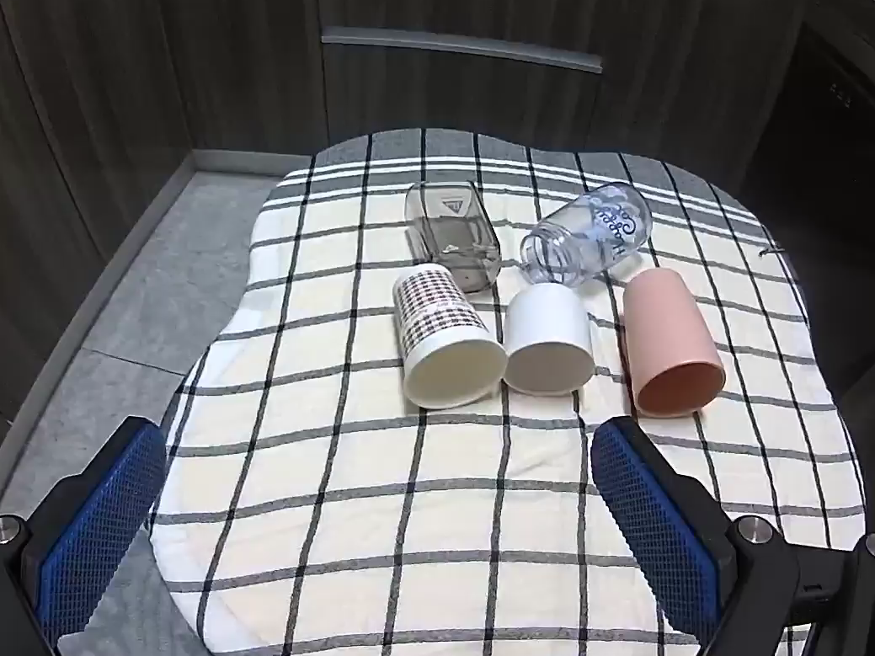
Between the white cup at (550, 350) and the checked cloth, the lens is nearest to the checked cloth.
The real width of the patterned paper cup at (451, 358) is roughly 61 millimetres.
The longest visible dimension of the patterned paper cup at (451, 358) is 105 millimetres.
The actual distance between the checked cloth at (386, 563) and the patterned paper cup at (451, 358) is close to 142 millimetres.
